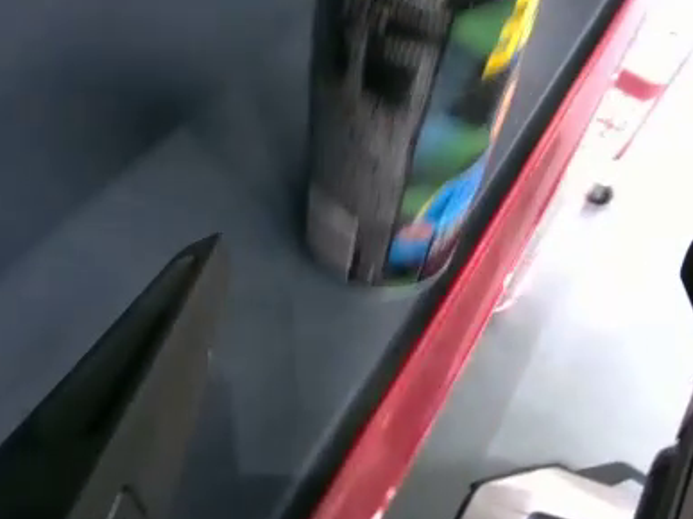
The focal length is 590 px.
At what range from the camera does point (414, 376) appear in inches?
8.90

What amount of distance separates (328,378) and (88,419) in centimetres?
14.0

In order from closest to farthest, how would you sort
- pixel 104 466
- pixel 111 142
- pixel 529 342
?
pixel 104 466 → pixel 111 142 → pixel 529 342

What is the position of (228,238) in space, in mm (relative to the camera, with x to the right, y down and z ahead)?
(-48, -8, 250)

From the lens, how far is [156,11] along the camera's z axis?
0.316 m

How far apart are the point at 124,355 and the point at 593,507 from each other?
40.61 inches

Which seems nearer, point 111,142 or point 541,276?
point 111,142

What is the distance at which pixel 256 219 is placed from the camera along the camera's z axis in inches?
10.07

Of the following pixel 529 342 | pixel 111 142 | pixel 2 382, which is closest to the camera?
pixel 2 382

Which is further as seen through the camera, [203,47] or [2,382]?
[203,47]

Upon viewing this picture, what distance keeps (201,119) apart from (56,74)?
0.070 metres

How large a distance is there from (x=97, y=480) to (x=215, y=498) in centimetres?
13.1

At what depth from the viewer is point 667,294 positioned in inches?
55.67

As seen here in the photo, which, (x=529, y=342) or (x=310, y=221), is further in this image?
(x=529, y=342)

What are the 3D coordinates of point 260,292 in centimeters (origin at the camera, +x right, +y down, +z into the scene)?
(-3.3, 1.4, 23.7)

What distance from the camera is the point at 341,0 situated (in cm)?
15.4

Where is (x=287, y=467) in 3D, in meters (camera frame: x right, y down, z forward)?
(-0.020, 0.072, 0.201)

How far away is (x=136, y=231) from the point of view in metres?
0.249

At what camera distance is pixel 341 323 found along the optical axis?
231 mm

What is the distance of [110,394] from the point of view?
88 mm

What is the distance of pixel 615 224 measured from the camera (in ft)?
4.962

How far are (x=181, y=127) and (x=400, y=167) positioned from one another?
13.4 cm

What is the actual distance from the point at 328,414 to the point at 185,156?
133 millimetres
